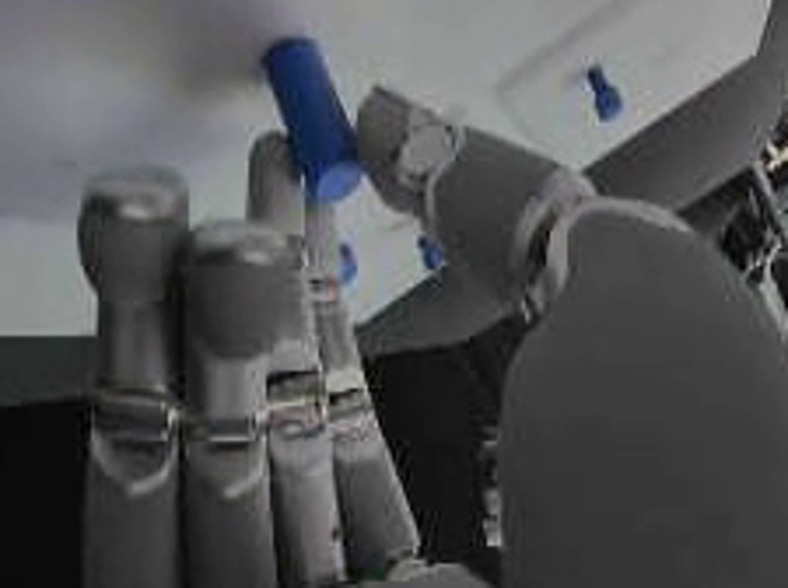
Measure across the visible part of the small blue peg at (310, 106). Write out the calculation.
True span ~ 4.3 cm
Opposite edges: (287, 40), (341, 196)
Apparent span = sqrt((341 - 287)**2 + (196 - 40)**2) = 165 px
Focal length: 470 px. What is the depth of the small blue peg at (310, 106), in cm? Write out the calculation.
Depth = focal length * true span / apparent span = 470 * 4.3 / 165 = 12.2 cm
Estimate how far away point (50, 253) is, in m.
0.15
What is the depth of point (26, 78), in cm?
9.3
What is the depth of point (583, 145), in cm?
29.9
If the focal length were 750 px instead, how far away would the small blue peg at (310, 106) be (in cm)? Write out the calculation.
Depth = focal length * true span / apparent span = 750 * 4.3 / 165 = 19.5 cm
